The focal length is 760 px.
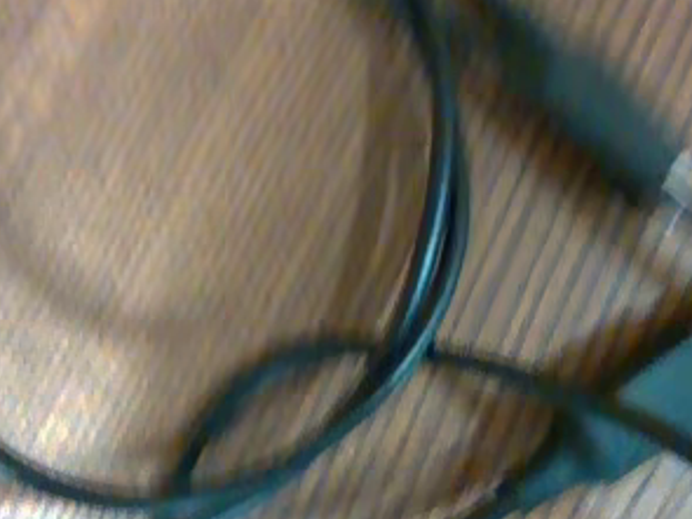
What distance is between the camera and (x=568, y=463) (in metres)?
0.112

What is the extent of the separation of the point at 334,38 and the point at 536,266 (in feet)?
0.160

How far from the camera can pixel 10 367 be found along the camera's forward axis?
0.123m

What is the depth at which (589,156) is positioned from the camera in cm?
11.9

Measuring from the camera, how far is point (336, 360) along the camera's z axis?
12.0 cm

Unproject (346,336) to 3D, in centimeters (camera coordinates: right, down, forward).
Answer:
(0.0, 1.2, 12.0)

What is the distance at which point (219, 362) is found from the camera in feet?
0.397

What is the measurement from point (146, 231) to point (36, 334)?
0.024 meters

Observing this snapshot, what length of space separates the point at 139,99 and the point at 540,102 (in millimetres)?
65

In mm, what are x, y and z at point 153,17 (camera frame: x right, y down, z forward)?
(-31, -39, 127)

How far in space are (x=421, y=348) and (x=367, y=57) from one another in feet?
0.155

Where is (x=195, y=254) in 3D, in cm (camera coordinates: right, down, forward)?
(-2.4, -0.1, 12.3)

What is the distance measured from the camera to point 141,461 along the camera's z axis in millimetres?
121

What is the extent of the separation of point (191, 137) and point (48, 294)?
3.4cm

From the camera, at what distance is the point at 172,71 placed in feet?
0.412

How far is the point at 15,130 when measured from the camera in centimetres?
12.7

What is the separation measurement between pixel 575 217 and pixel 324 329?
43 millimetres

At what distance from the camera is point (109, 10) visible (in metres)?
0.127
